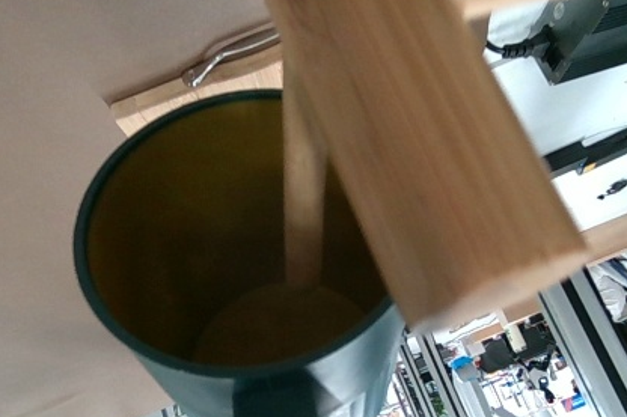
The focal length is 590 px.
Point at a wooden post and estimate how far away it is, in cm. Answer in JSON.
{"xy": [467, 225], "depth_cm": 6.5}
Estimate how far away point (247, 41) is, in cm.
43.5
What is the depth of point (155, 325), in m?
0.166
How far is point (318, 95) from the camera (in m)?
0.078
